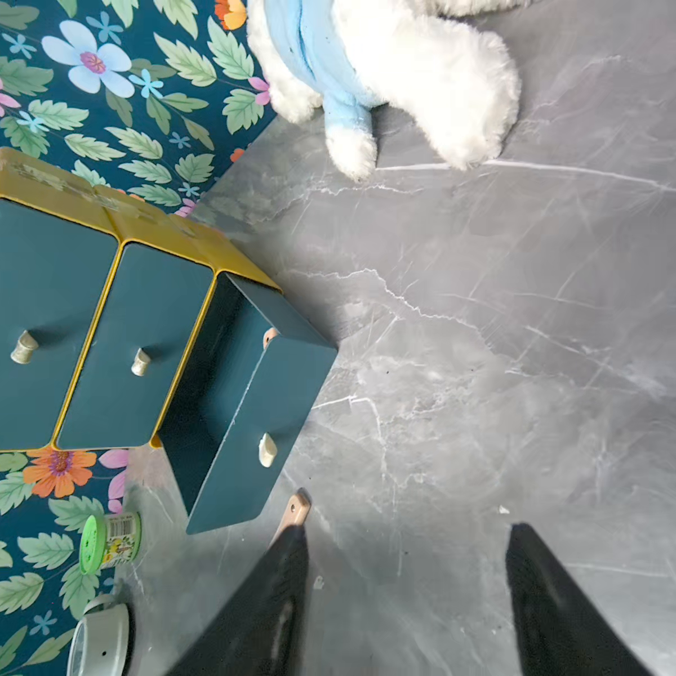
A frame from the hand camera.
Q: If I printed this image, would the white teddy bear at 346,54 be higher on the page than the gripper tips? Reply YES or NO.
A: YES
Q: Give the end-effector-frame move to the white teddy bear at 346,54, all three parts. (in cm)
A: left by 4, up by 13, forward by 27
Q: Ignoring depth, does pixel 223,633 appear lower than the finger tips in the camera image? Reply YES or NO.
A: YES
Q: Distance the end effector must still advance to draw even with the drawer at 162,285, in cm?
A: 24
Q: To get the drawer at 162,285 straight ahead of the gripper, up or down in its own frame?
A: down
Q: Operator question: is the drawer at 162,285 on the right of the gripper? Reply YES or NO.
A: NO
